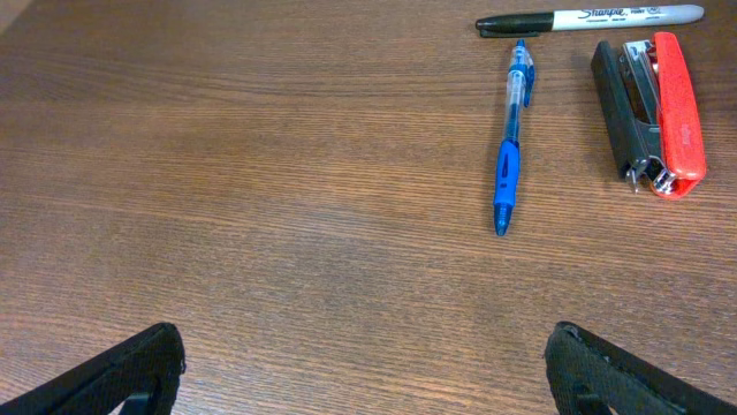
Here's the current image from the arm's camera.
Which side of the frame should the marker located at (510, 24) be slid toward to align with the gripper? -> left
With fingertips that can travel 400 mm in a straight line, would the gripper manage to reach the stapler located at (640, 73)? Return a boolean. -> True
Please indicate whether the gripper jaws are to the right or left of the blue pen located at (521, 78) in the image. -> left
Should the gripper go down or up in the frame to widen its gap from the blue pen located at (521, 78)? -> down
Would the fingertips stop short of the blue pen located at (521, 78) with the gripper advancing 100 mm? Return a boolean. -> True
